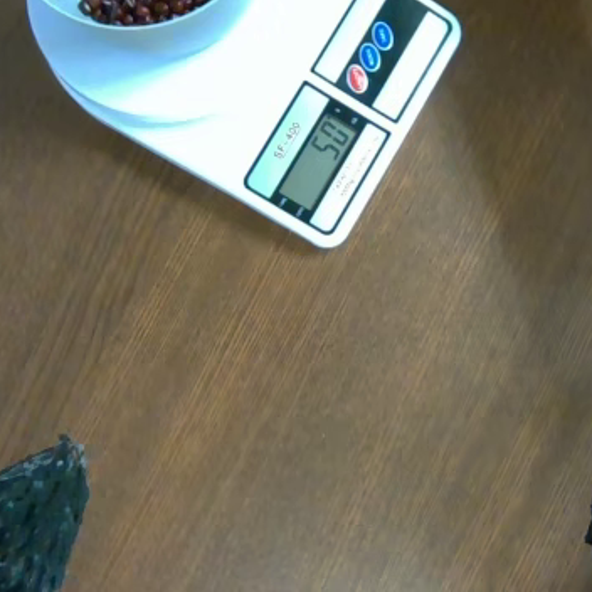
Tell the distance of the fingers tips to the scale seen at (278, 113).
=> 24.1 cm
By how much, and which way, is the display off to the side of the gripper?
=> left: 1.4 cm
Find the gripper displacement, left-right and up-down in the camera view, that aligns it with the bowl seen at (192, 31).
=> left: 7.2 cm and up: 6.9 cm
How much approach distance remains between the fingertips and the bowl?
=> 20.8 cm
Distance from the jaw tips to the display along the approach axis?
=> 22.9 cm
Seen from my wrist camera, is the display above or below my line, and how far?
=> up: 0.8 cm
